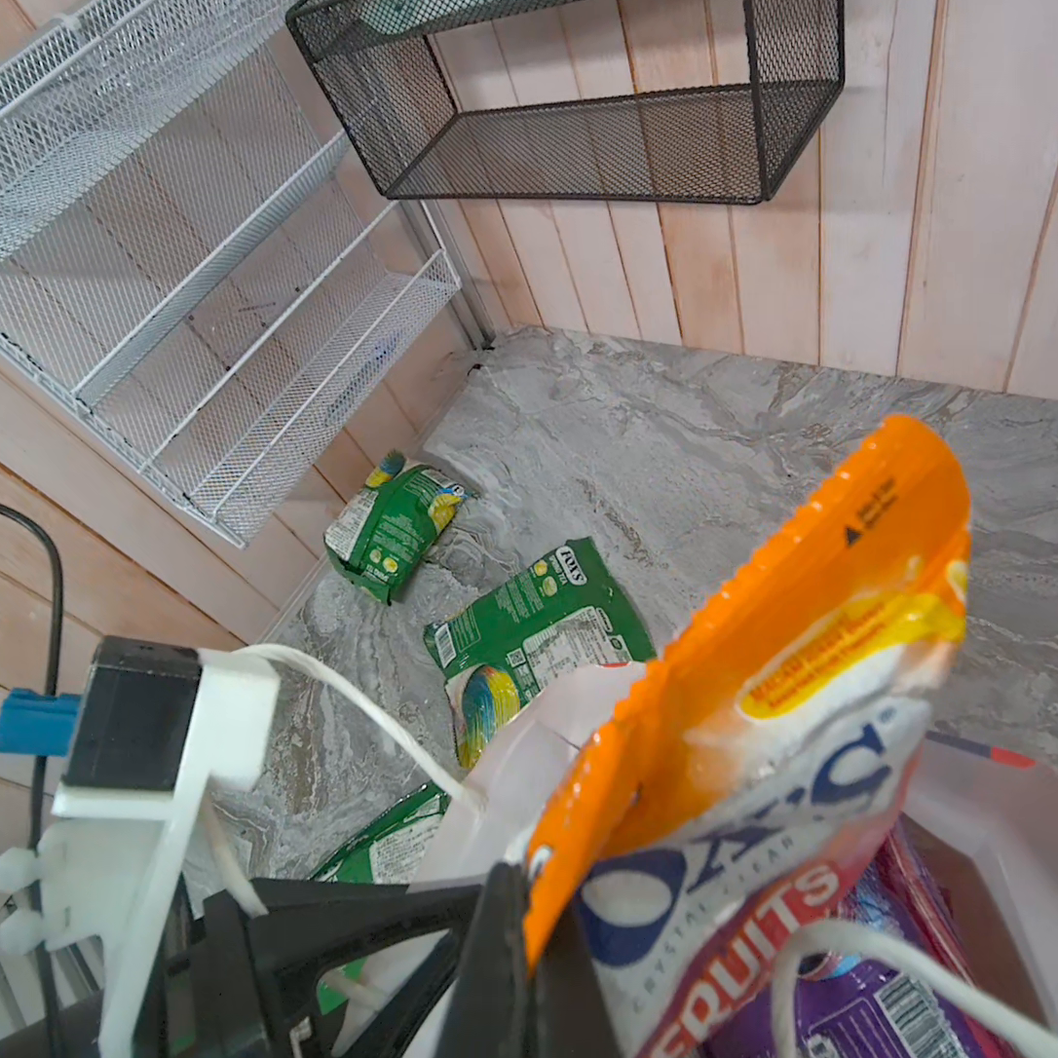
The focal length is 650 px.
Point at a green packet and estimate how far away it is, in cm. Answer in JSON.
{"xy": [558, 622], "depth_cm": 52.6}
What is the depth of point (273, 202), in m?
0.50
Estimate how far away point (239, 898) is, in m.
0.19
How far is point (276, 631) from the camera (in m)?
0.69
